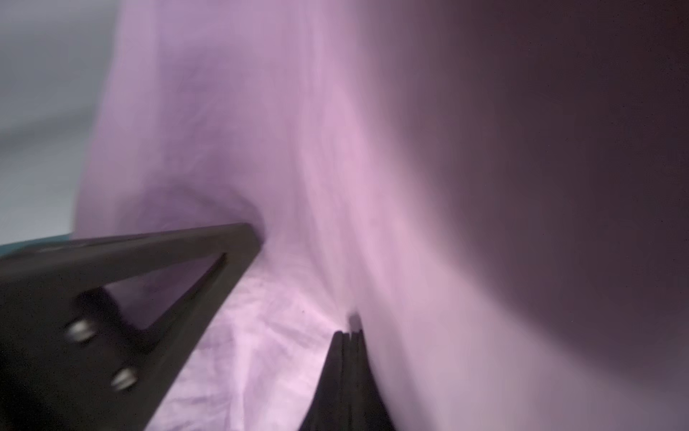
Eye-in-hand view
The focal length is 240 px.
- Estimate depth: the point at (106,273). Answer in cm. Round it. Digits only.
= 7
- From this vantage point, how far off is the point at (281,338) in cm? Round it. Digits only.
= 12
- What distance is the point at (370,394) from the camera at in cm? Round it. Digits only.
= 6
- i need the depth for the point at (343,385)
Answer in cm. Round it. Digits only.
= 7
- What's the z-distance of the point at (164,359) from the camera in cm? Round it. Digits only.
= 8
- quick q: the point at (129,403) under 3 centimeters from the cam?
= no
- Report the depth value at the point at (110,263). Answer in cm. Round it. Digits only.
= 7
